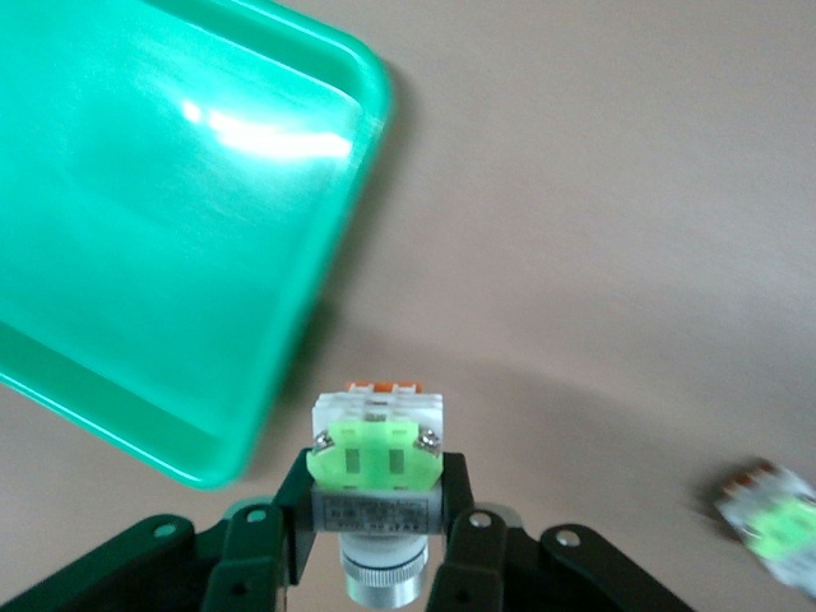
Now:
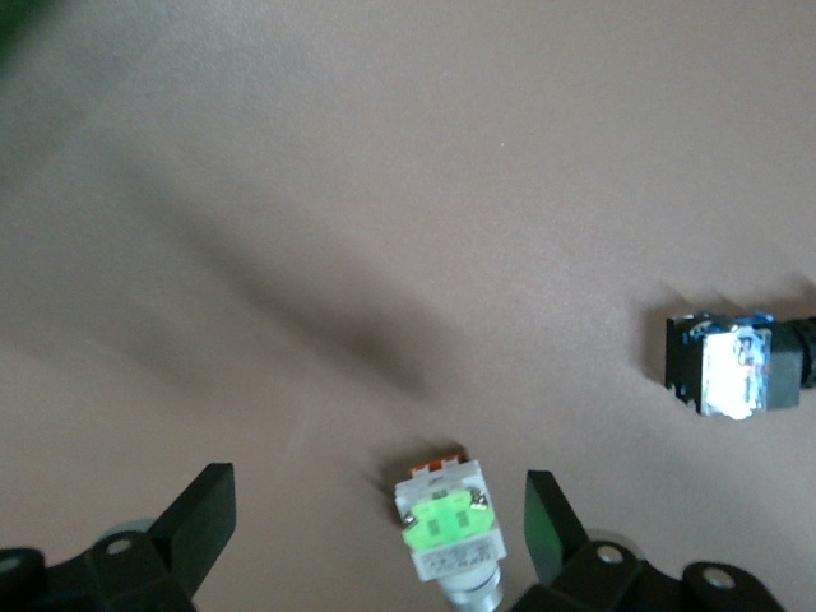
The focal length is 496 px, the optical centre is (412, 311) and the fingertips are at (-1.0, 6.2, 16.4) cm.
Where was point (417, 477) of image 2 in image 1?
[739, 496]
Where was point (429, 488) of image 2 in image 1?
[757, 503]
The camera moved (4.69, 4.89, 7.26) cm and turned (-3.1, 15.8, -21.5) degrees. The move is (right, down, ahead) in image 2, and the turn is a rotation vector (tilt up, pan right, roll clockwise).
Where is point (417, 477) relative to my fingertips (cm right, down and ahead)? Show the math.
Same point in image 1: (739, 496)
Lens distortion: small
Corrected for the turn = (739, 496) rotated by (3.1, -15.8, 21.5) degrees = (497, 518)
Disparity in x = 497 - 417 = 80 px
Pixels from centre = 497 - 412 = 85 px
Depth = (focal length * move right - pixels from centre * move ahead) / disparity = (496 * 4.69 - 85 * 7.26) / 80 = (2326.24 - 617.1) / 80 = 1709.14 / 80 = 21.4 cm
Right of the camera = (x - centre x) * depth / focal length = (417 - 412) * 21.4 / 496 = 0.2 cm
Down from the camera = (y - centre y) * depth / focal length = (477 - 311) * 21.4 / 496 = 7.2 cm
Offset = (right, down, depth) - fingertips = (0.2, 7.2, 21.4) - (-1.0, 6.2, 16.4) = (1.2, 1.0, 5.0) cm
If I closed now, would that point be between the fingertips? no
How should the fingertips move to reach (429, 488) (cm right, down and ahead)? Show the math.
Same point in image 1: (757, 503)
Lens distortion: small
Corrected for the turn = (757, 503) rotated by (3.1, -15.8, 21.5) degrees = (508, 527)
Disparity in x = 508 - 429 = 79 px
Pixels from centre = 508 - 412 = 96 px
Depth = (focal length * move right - pixels from centre * move ahead) / disparity = (496 * 4.69 - 96 * 7.26) / 79 = (2326.24 - 696.96) / 79 = 1629.28 / 79 = 20.6 cm
Right of the camera = (x - centre x) * depth / focal length = (429 - 412) * 20.6 / 496 = 0.7 cm
Down from the camera = (y - centre y) * depth / focal length = (488 - 311) * 20.6 / 496 = 7.4 cm
Offset = (right, down, depth) - fingertips = (0.7, 7.4, 20.6) - (-1.0, 6.2, 16.4) = (1.7, 1.2, 4.2) cm
If I closed now, would that point be between the fingertips? no
